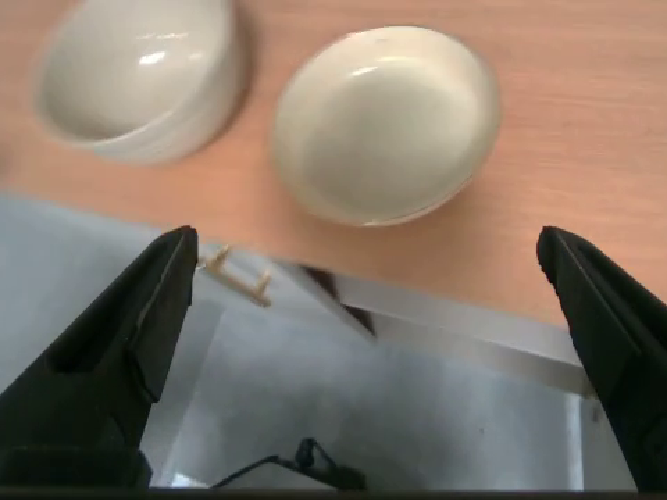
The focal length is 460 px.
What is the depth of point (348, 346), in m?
1.042
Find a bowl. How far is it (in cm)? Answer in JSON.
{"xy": [386, 120], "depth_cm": 32.8}
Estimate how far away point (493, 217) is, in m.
0.278
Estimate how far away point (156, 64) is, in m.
0.370
